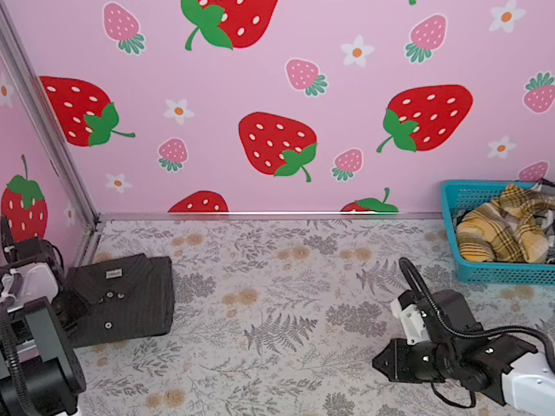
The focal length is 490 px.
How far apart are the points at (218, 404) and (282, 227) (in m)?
0.468
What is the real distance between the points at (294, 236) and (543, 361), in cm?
70.6
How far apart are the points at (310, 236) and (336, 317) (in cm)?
23.7
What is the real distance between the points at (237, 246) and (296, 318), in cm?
25.1
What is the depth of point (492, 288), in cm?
109.7
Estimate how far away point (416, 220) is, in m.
1.238
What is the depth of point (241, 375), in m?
0.963
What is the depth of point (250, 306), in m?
1.069
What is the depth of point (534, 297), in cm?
108.4
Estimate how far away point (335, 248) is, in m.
1.176
